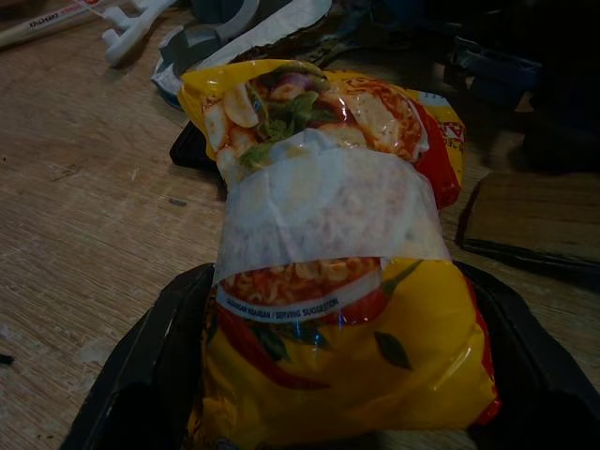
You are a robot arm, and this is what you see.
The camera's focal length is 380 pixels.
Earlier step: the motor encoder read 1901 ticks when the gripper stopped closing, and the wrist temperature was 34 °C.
does point column 35, row 177 sit further than 30 cm away from the lens
No.
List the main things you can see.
Food packet, dark gripper fingers, wooden block, white and grey items, wooden surface
What is the depth value of point column 311, row 349? Answer in centimetres. Digits only.
6.7
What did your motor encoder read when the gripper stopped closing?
The encoder read 1901 ticks when the gripper stopped closing.
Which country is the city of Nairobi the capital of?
Nairobi is the capital of Kenya.
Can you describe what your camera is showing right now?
A shiny yellow and red food packet with pictures of noodles on it sits between two dark gripper fingers over a wooden surface, with assorted clutter behind it in dim light.
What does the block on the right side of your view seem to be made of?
Wood
Compare the depth of point column 555, row 114 and the crinkled yellow plastic noodle packet at column 328, row 254. Which is farther?
point column 555, row 114
